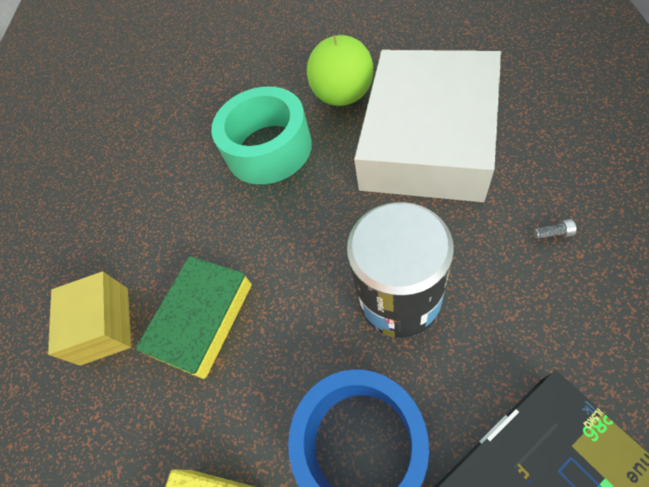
**Question:** How distant is the spot at pixel x=419, y=265 from the bolt at x=556, y=230? (in centimetres) Digits only.
**Answer:** 18.4

**Question:** Estimate how far from the lens the bolt at x=556, y=230 is. (in centimetres) Digits only.
**Answer:** 38.1

**Question:** For this image, determine the depth of the block at x=89, y=319. (in centimetres) Digits only.
**Answer:** 37.8

**Question:** From where the camera sits, does the sponge at x=195, y=316 lie nearer than the spot at pixel x=443, y=74?
**Answer:** Yes.

